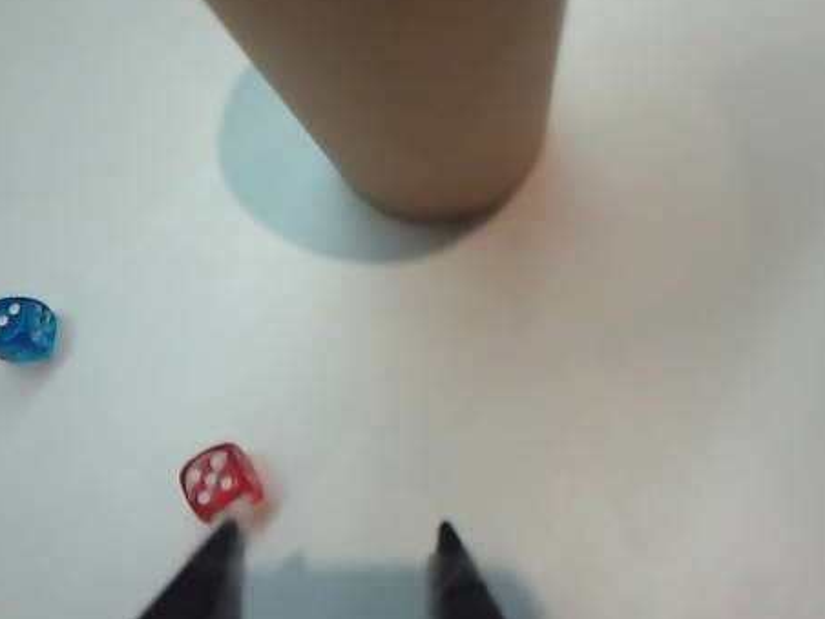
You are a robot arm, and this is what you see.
teleop check: sideways distance from claw to the blue die at (17, 325)? Measure in inches. -> left by 3.1 in
What's the horizontal offset of the red die at (219, 475) from the tool tip in this view? Measure in inches. -> left by 1.1 in
Would moving the gripper 1 in in its pointing direction leave it still before the red die at (219, 475)? Yes or no? -> yes
